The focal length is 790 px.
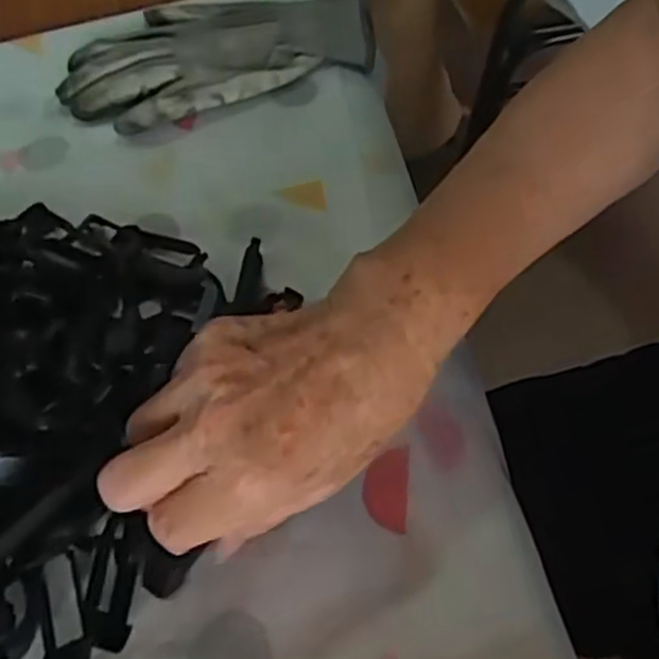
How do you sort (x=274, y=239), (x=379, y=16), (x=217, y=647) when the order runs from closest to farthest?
(x=217, y=647) < (x=274, y=239) < (x=379, y=16)

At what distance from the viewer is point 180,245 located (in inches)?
17.59

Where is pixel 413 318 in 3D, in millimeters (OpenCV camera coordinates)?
(34, -5, 317)

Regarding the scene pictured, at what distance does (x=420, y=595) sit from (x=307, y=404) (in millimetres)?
100

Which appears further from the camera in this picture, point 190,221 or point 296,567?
point 190,221

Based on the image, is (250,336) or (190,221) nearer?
(250,336)

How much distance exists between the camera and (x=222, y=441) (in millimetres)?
303

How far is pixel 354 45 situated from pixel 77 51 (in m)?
0.192

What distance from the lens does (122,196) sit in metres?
0.468

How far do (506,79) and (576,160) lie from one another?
0.713m

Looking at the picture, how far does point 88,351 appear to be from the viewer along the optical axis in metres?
0.375

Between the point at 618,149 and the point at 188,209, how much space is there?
0.242 metres

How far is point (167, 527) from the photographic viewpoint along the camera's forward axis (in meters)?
0.320

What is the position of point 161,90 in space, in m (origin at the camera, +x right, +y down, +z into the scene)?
(-0.108, -0.154, 0.495)

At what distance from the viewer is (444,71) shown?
1162 mm

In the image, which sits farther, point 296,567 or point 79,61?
point 79,61

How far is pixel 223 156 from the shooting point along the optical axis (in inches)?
18.98

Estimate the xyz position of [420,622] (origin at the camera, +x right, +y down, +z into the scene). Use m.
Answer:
(0.037, 0.116, 0.339)

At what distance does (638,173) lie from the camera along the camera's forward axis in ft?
1.208

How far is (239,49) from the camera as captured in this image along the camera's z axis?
518 mm

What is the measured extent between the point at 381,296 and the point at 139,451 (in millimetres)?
111

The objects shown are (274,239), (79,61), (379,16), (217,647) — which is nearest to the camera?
(217,647)

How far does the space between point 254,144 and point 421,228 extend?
19.5cm
